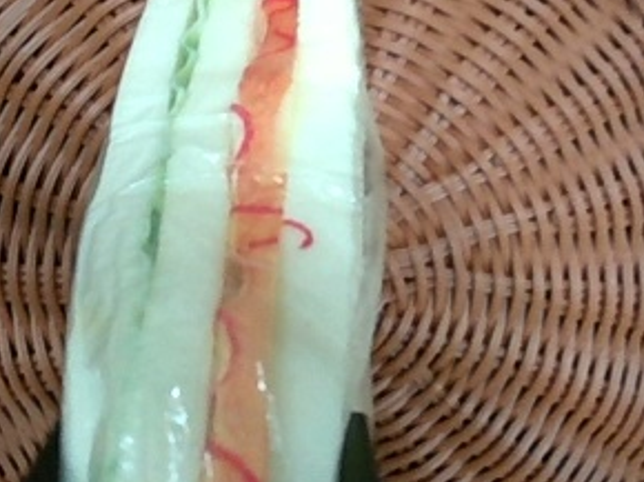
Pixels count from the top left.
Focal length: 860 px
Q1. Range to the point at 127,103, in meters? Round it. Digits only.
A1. 0.17

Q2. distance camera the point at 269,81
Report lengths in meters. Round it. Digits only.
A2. 0.16

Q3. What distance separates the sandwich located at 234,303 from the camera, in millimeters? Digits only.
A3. 144

